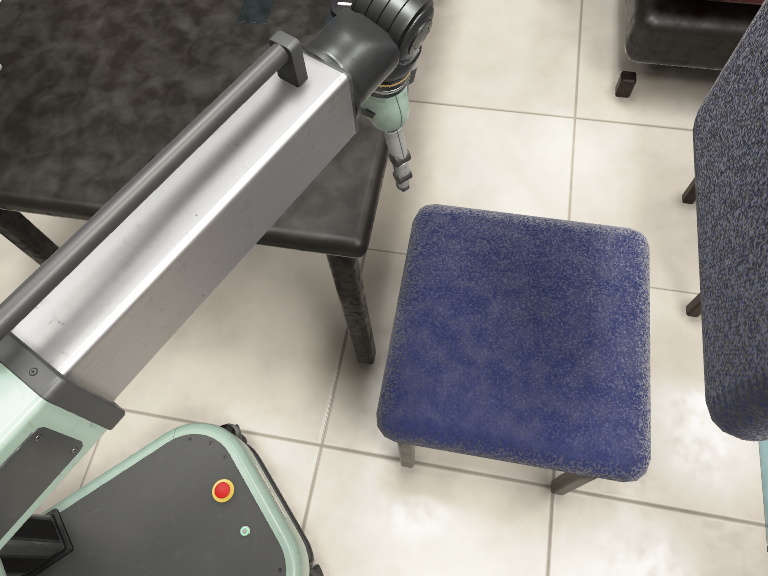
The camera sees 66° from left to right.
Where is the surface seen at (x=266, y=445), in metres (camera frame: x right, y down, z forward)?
(-0.311, 0.417, 1.559)

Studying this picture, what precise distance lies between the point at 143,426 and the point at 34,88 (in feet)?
2.94

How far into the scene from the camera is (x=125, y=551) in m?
1.22

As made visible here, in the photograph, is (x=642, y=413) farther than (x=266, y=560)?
No

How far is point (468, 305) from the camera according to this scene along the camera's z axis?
110.5 centimetres

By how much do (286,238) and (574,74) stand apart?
1531mm

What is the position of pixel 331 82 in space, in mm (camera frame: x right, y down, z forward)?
(-40, -158, 452)

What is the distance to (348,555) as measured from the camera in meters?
1.43

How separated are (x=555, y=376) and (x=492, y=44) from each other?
1518mm

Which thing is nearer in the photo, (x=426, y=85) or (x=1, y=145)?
(x=1, y=145)

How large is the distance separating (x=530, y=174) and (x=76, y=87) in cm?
130.6

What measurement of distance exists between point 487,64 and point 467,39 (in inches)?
5.59

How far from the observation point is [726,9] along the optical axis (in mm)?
1660

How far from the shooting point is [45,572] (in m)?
1.21

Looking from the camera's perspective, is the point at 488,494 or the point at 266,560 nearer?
the point at 266,560

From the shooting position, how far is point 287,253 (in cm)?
180.7

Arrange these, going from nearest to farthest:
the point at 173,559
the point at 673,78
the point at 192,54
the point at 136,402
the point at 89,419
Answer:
the point at 89,419
the point at 192,54
the point at 173,559
the point at 136,402
the point at 673,78

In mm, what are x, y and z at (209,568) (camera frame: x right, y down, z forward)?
(-356, 572, 1199)

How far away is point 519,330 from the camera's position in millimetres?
1079

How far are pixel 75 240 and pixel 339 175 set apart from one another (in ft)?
2.18

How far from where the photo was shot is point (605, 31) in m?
2.14

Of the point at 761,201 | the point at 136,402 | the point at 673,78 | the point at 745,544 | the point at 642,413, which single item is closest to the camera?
the point at 761,201

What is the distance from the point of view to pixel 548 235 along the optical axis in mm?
1161
